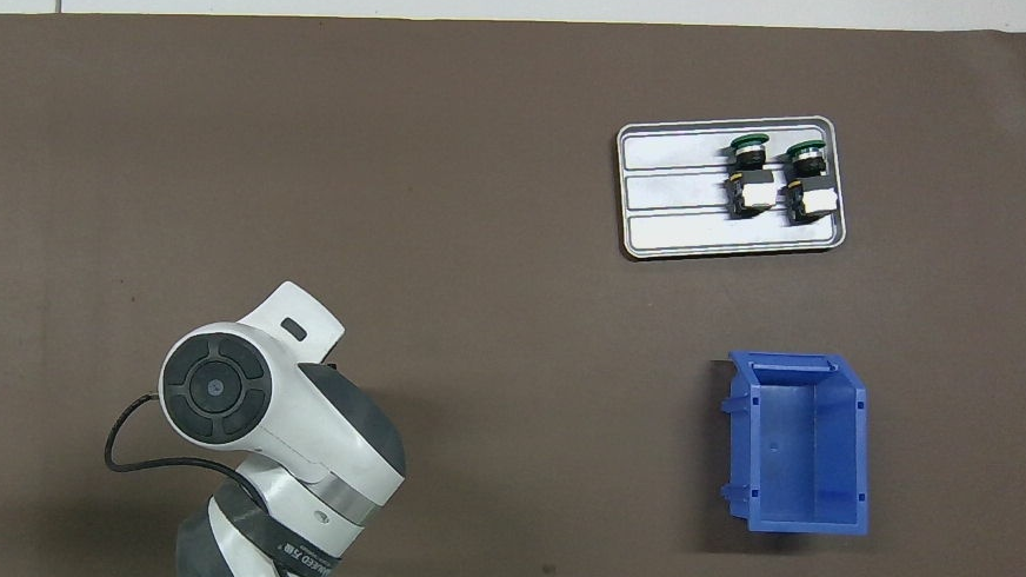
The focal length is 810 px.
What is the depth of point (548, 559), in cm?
83.9
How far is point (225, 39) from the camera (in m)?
0.882
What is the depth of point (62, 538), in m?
0.836
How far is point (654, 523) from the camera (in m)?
0.842
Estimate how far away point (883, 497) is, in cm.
83.9
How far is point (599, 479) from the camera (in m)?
0.844
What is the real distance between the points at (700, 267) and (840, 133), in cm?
21.7
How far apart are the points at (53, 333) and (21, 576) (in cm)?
25.1
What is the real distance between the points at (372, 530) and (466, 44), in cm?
53.6
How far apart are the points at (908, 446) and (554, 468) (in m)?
0.373
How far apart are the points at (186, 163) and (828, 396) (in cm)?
72.0
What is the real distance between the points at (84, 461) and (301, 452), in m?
0.425
